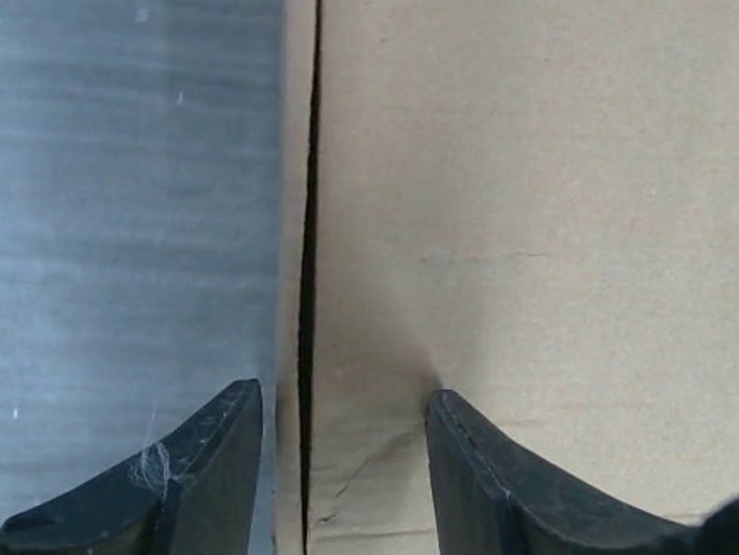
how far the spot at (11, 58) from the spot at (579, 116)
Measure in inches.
5.7 inches or so.
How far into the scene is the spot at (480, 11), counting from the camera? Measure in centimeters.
I'd estimate 16.3 centimeters.
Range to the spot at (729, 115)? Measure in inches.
It's 6.8 inches away.
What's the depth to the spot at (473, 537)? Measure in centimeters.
Around 9.9 centimeters.
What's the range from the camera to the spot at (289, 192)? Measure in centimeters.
The spot at (289, 192) sits about 17.2 centimeters away.
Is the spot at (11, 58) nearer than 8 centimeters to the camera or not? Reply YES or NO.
NO.
